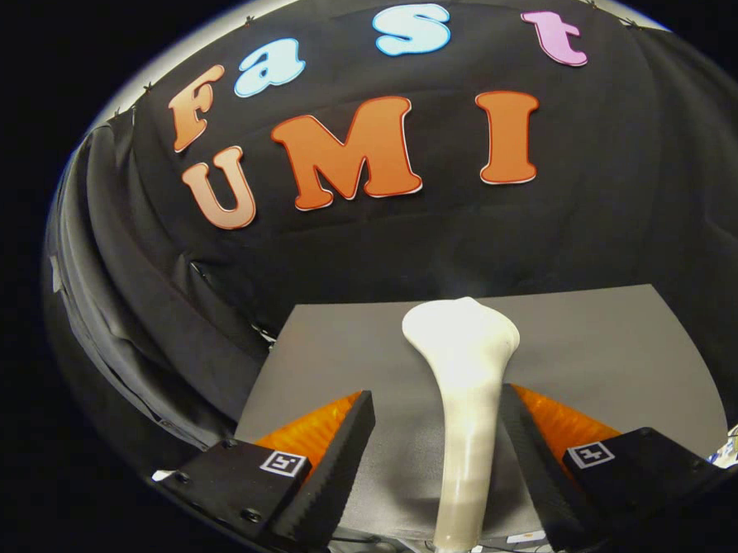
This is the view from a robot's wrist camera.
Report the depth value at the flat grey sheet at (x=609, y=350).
about 8.0 inches
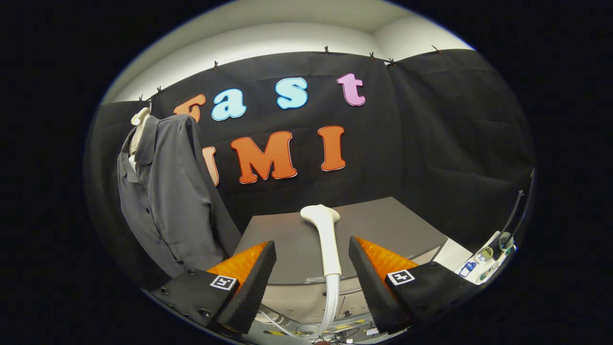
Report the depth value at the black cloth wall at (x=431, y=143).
about 30.1 inches
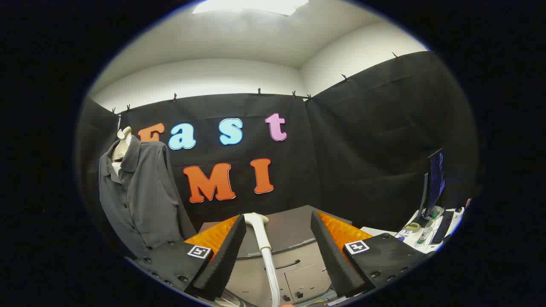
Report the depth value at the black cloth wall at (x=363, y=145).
about 35.8 inches
